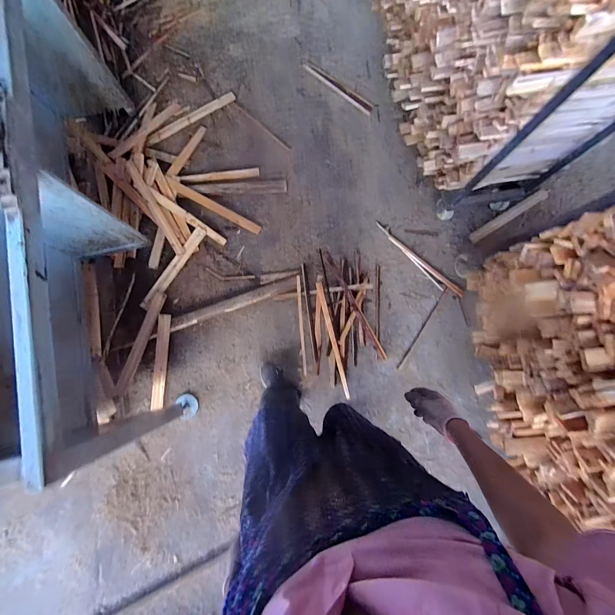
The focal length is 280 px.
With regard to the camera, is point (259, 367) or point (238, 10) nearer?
point (259, 367)

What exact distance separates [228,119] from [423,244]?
129.2 cm

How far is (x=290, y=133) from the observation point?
1.583m

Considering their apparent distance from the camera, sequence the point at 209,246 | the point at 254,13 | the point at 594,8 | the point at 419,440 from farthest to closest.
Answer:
the point at 254,13, the point at 209,246, the point at 419,440, the point at 594,8

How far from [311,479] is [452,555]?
195 millimetres

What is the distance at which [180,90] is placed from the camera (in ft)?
5.219

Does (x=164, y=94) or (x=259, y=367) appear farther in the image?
(x=164, y=94)

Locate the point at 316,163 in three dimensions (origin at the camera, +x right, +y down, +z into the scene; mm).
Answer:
(51, -796, 1565)

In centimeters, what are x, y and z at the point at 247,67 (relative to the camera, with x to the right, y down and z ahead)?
(-34.5, -137.9, 162.5)

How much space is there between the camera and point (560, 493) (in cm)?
92.5

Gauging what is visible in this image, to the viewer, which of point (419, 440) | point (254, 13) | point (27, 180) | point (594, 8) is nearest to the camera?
point (594, 8)

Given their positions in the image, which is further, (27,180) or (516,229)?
(516,229)

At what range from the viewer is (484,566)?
0.218 meters

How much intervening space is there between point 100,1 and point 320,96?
1.185 metres

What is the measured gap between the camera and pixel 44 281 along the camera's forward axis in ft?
2.373

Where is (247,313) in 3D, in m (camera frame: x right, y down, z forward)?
(-0.305, 0.028, 1.429)

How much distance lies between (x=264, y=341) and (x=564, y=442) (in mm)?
1168

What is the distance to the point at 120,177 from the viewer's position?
1.392 meters

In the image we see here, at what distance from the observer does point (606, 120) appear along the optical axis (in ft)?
3.191

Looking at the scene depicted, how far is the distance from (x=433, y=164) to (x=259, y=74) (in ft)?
3.763

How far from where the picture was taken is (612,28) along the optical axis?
0.630 metres

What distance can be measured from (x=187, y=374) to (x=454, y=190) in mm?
1505

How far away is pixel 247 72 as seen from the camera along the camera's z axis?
1628 millimetres
